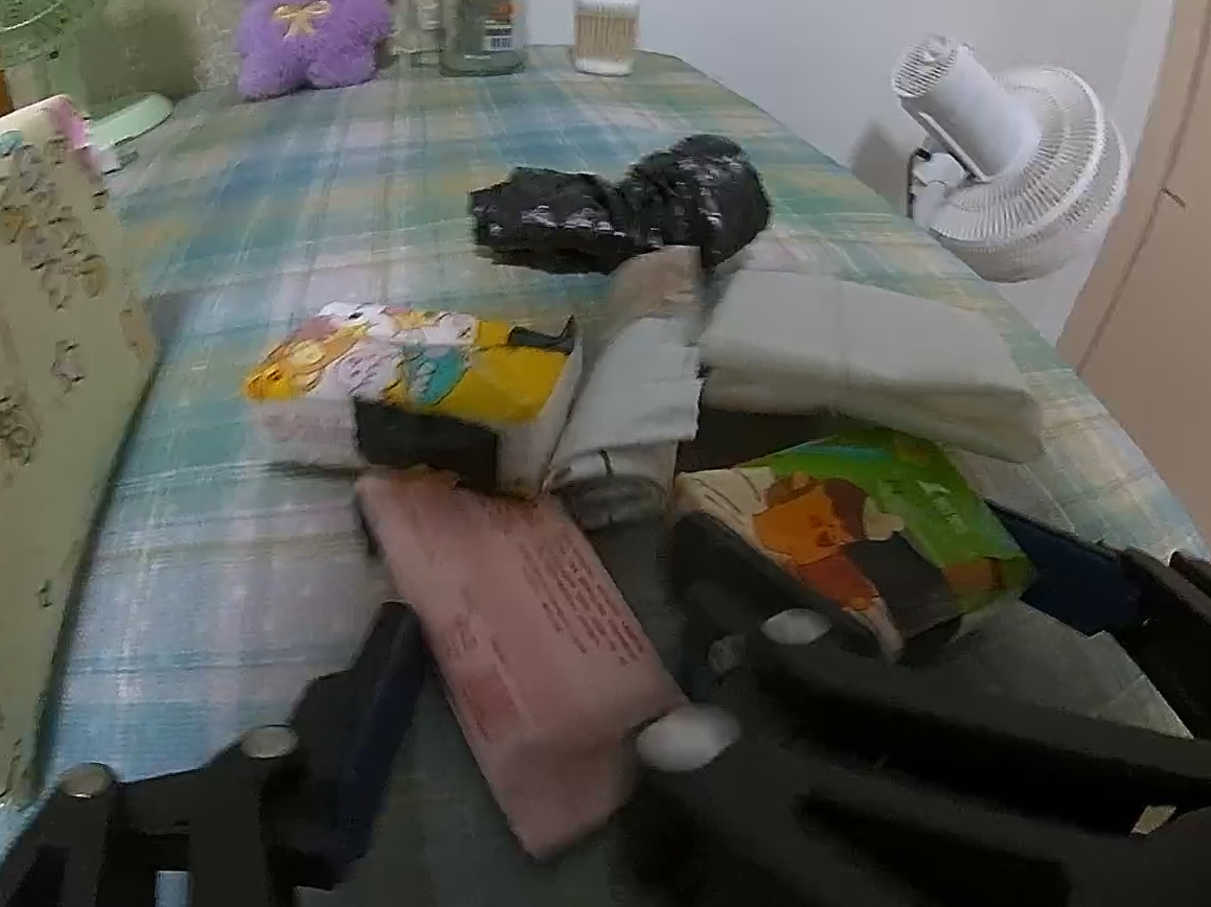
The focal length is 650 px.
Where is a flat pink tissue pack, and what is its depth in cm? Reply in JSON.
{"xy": [530, 617], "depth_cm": 11.9}
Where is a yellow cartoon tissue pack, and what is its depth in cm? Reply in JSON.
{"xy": [415, 366], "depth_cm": 13.6}
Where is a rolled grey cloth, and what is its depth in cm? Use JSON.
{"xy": [635, 397], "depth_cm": 14.1}
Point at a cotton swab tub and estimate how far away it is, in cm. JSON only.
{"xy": [607, 31], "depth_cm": 44.8}
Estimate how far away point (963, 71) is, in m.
0.436
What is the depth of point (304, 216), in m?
0.262
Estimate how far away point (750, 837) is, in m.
0.049
